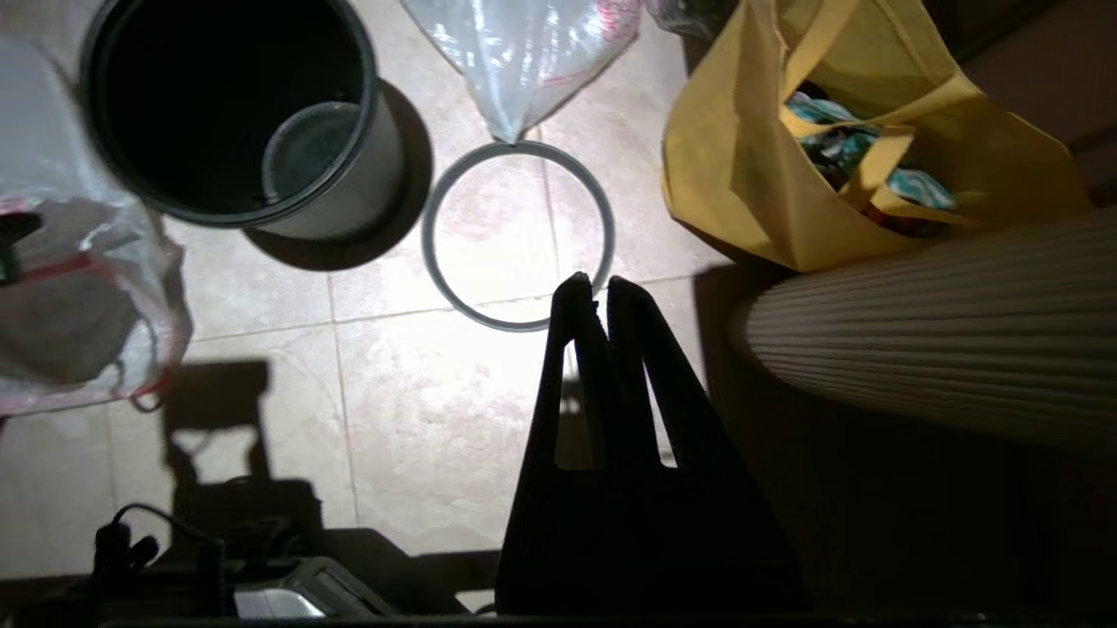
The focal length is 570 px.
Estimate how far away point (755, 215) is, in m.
0.626
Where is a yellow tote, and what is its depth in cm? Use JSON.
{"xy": [741, 148], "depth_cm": 58.7}
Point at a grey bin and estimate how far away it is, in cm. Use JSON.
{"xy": [174, 88], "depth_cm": 61.8}
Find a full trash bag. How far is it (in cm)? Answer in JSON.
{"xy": [79, 306], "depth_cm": 70.6}
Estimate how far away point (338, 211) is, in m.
0.633
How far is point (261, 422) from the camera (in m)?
0.719
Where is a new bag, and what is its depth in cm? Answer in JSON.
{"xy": [523, 61], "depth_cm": 70.2}
